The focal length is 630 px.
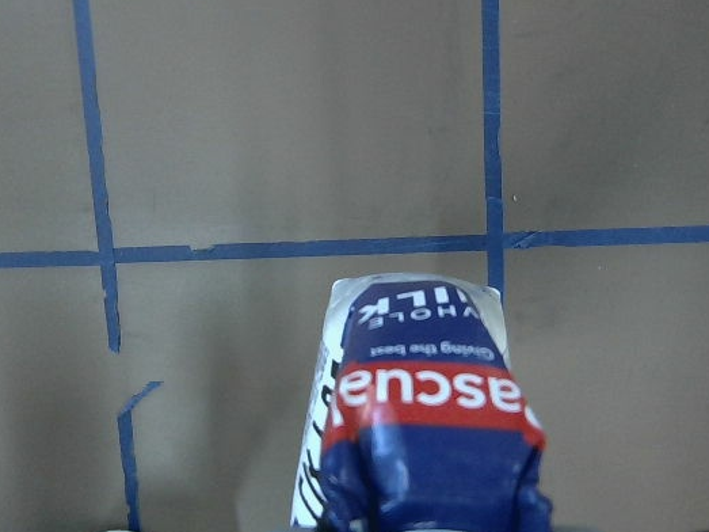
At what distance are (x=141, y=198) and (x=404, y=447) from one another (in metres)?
0.319

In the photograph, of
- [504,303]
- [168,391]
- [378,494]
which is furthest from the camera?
[168,391]

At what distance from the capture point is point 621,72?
36.6cm

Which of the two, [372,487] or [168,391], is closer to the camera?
[372,487]

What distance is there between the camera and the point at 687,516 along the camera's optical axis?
0.408 meters

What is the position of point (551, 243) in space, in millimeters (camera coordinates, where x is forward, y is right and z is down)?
(385, 120, -14)

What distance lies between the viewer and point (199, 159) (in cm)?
39.2

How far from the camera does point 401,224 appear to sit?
1.280 feet

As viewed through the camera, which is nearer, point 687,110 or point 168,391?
point 687,110

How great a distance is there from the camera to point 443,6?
14.45 inches

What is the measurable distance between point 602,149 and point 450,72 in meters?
0.101

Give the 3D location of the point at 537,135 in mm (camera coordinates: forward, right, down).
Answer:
(375, 109, -78)

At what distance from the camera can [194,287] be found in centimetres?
40.6

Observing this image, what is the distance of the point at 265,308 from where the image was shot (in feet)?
1.330

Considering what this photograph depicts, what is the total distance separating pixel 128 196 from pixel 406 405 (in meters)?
0.317

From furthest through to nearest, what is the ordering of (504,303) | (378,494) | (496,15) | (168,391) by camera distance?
(168,391), (504,303), (496,15), (378,494)

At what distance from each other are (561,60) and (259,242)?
0.211m

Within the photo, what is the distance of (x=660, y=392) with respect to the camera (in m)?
0.396

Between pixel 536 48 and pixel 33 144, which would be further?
pixel 33 144

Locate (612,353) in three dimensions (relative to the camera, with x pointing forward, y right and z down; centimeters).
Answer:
(39.4, 16.2, 5.5)

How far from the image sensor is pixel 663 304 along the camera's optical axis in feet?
1.268

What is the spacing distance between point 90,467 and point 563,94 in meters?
0.392

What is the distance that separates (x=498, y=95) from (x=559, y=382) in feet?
0.598
